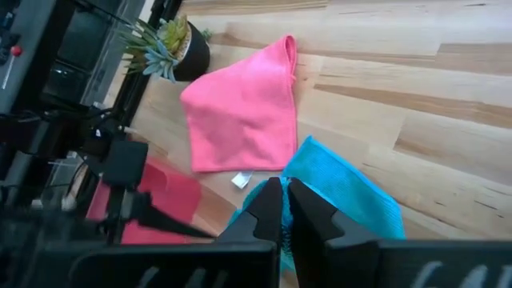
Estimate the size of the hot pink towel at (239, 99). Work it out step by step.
Physical size ≈ 15.8 cm
Endpoints: (238, 62), (241, 170)
Apparent size = sqrt((241 - 238)^2 + (170 - 62)^2) = 108 px
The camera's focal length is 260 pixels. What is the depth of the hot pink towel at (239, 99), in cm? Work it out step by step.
Distance from the camera = focal length * physical size / apparent size = 260 * 15.8 / 108 = 38.0 cm
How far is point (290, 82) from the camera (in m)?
0.33
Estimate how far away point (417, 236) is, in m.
0.23
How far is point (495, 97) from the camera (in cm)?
21.9
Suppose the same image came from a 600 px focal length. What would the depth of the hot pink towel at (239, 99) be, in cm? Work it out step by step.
Distance from the camera = focal length * physical size / apparent size = 600 * 15.8 / 108 = 87.8 cm
